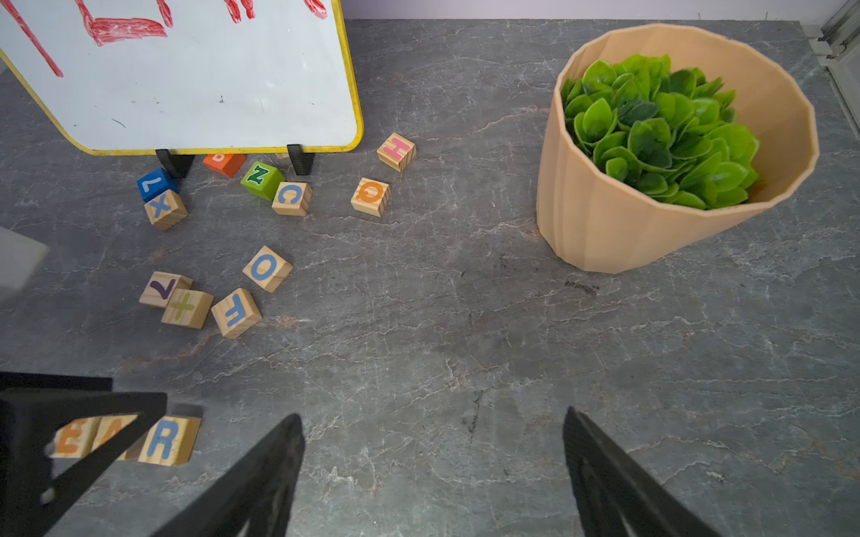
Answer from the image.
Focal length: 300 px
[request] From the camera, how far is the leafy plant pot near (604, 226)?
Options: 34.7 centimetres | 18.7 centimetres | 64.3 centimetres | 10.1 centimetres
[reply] 18.7 centimetres
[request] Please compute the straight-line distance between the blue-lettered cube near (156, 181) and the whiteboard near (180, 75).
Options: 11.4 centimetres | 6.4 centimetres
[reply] 11.4 centimetres
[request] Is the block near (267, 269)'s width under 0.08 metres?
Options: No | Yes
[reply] Yes
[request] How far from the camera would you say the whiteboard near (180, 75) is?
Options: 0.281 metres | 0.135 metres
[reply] 0.281 metres
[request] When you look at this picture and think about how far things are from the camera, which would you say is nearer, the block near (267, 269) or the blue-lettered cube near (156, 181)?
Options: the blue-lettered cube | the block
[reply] the block
